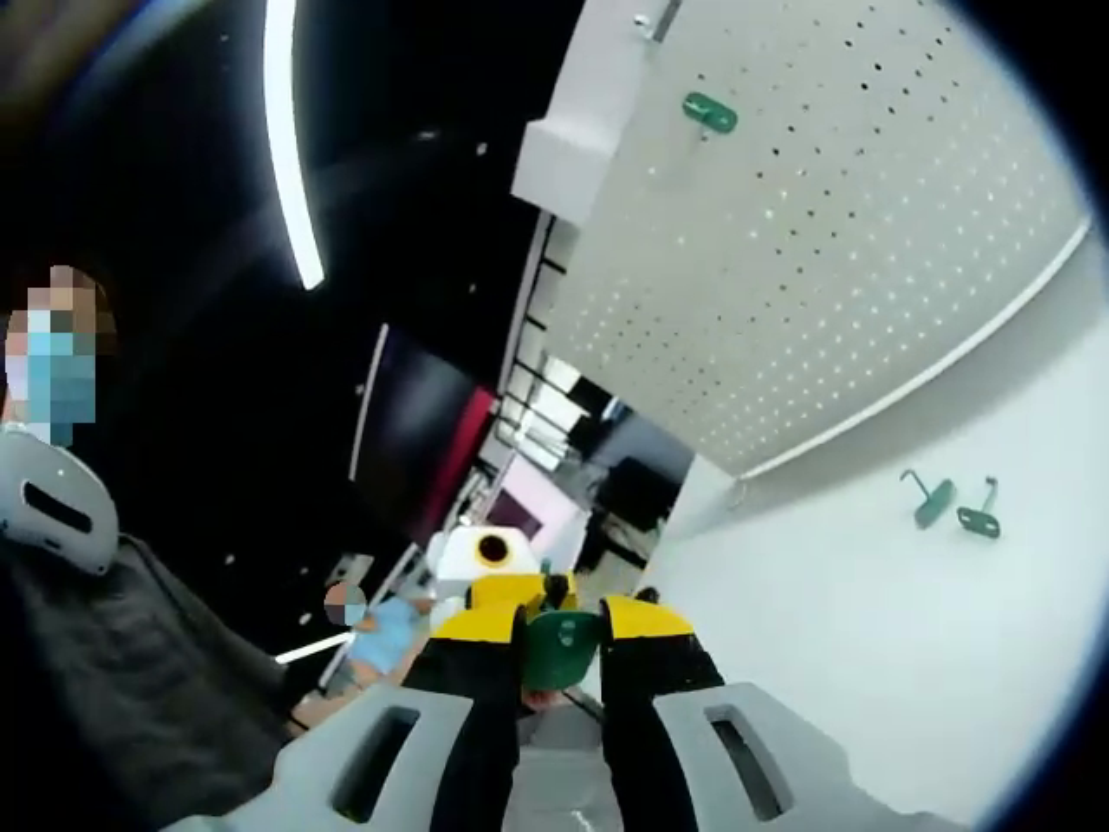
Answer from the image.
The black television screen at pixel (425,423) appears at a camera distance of 83.4 centimetres.
